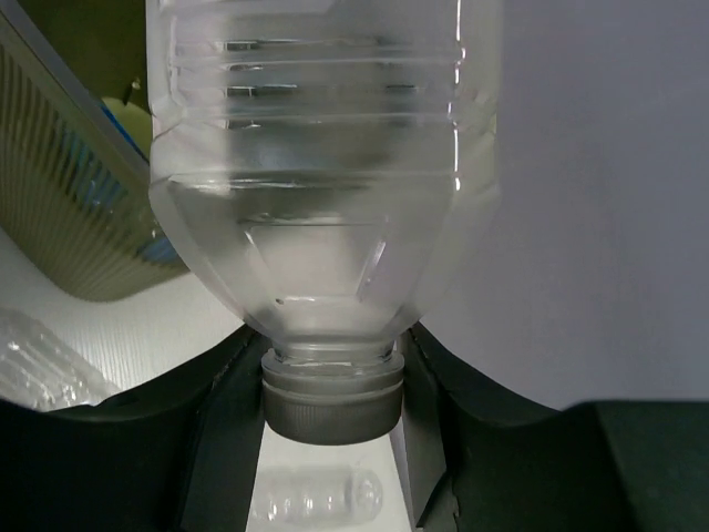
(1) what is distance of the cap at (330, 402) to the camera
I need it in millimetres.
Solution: 105 mm.
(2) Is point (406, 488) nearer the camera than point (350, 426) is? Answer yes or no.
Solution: No.
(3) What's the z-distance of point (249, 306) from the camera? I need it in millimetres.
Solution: 102 mm.
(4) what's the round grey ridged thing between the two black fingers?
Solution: a bottle cap
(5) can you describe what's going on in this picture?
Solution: a gripper with black fingers is holding a clear plastic bottle by its capped end, with the cap toward the bottom of the view. below it is a pale surface with other clear plastic items lying on it, and a ribbed olive-coloured basket with some things inside sits at the upper left.
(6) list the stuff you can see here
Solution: clear plastic bottles, a grey cap, an olive basket, black gripper fingers, a pale surface
